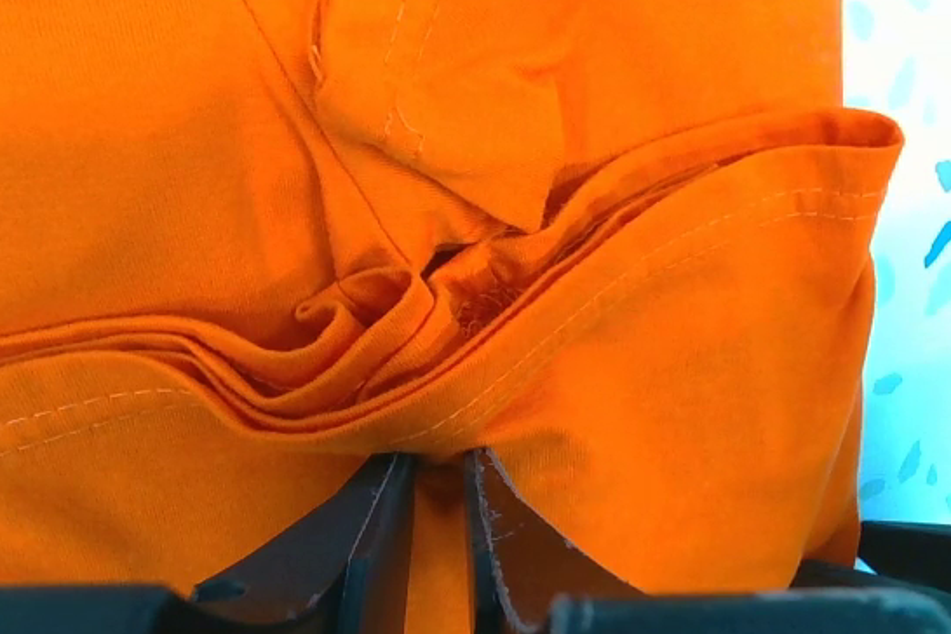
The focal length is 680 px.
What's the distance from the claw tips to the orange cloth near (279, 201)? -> That's about 6.2 cm.
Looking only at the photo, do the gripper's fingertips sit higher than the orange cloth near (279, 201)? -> No.
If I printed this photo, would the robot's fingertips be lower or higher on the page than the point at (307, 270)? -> In the photo, the robot's fingertips appear lower than the point at (307, 270).
